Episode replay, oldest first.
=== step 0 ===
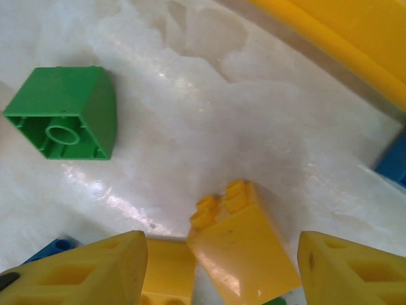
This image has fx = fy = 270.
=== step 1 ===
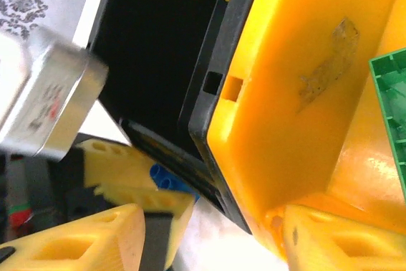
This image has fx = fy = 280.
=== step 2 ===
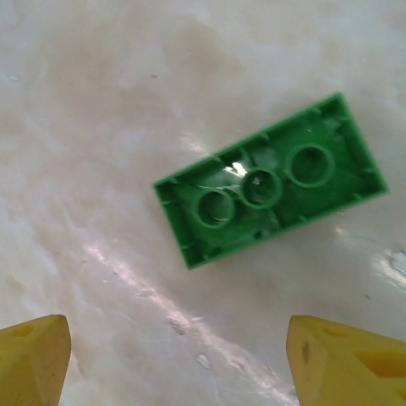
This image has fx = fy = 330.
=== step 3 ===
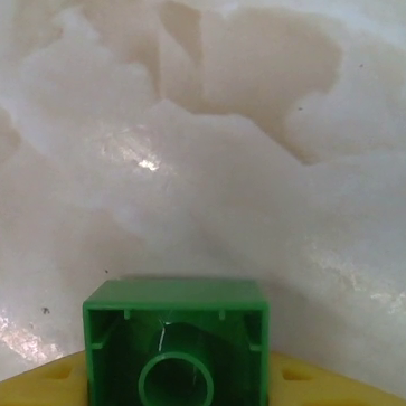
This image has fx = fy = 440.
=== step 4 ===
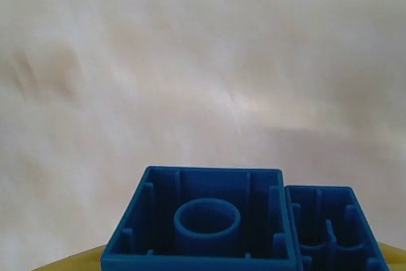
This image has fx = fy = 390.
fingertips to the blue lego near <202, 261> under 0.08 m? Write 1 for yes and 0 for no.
1

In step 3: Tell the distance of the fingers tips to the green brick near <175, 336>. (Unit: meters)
0.017

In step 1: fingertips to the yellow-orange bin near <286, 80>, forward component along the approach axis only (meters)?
0.020

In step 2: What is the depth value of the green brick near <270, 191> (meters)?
0.108

